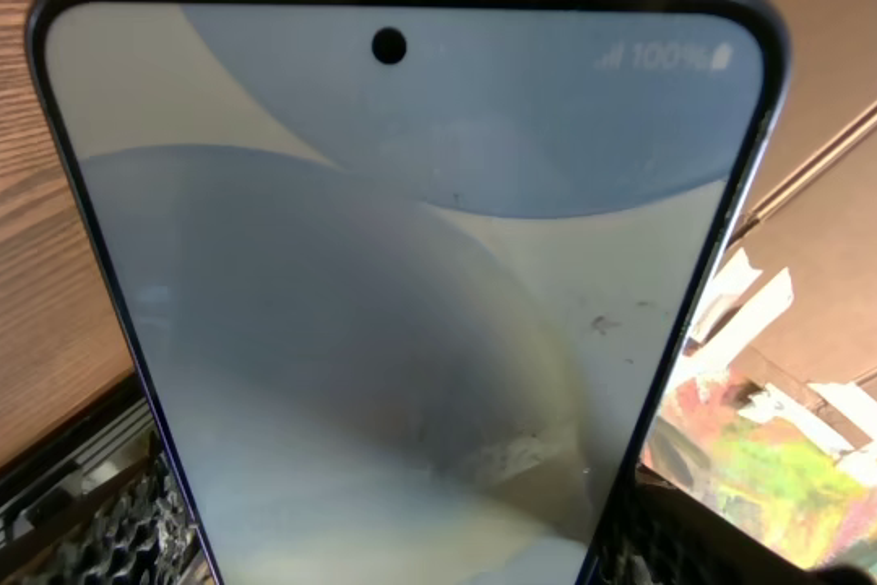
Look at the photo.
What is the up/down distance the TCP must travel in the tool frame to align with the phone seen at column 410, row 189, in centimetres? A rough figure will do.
6 centimetres up.
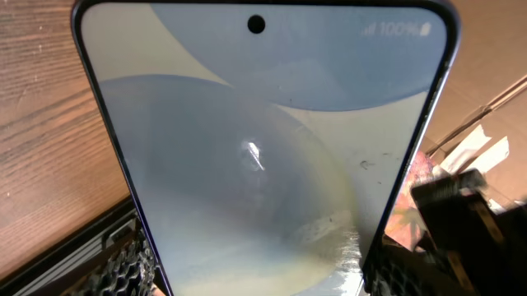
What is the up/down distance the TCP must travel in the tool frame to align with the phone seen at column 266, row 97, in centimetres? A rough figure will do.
6 centimetres up.
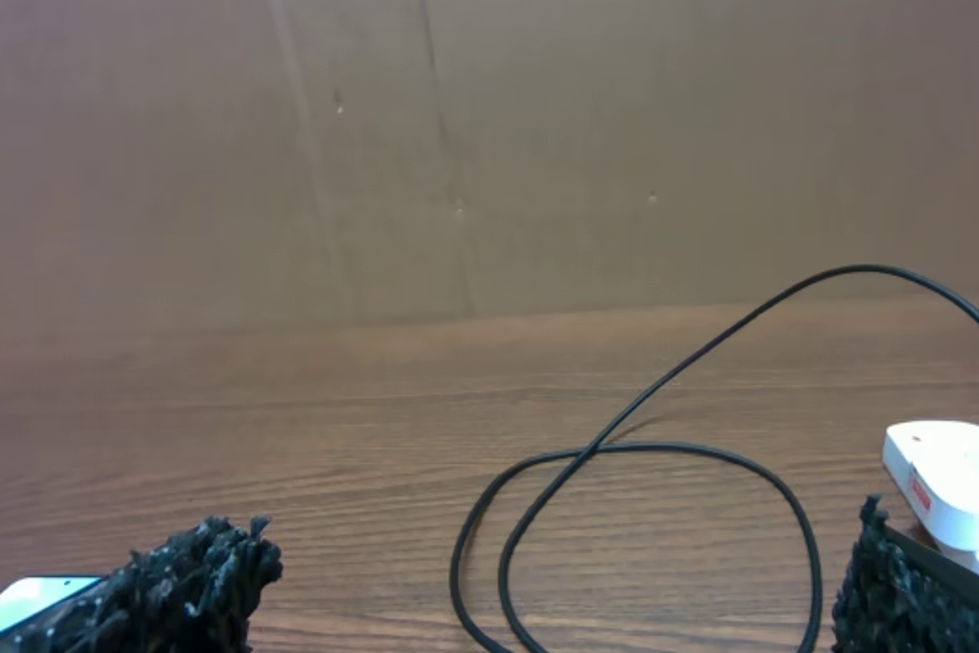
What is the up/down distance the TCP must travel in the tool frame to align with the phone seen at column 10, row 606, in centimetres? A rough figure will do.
21 centimetres down.
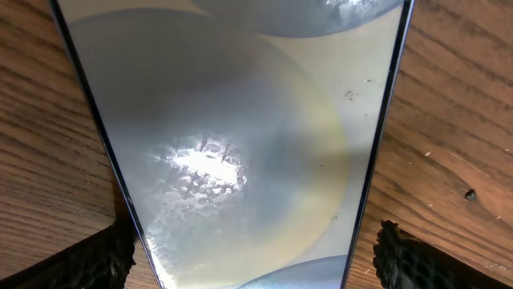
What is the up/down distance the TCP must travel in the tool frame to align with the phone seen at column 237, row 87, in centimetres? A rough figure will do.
6 centimetres up.
